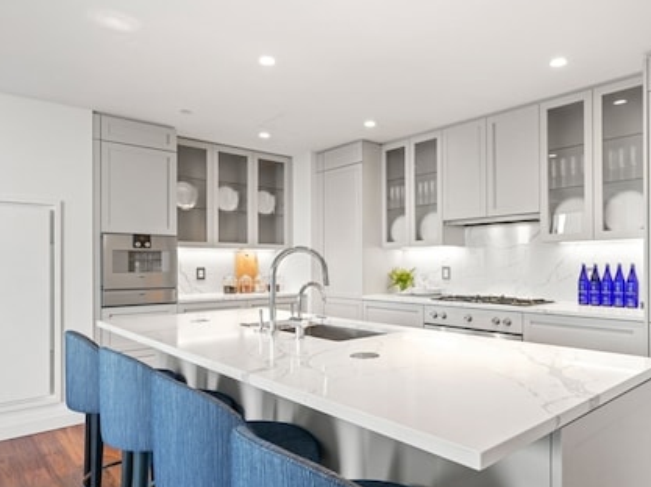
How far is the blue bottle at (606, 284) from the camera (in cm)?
334.6
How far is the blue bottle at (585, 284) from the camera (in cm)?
346.7
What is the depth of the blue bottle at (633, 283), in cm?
322.1
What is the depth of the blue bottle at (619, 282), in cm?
329.7
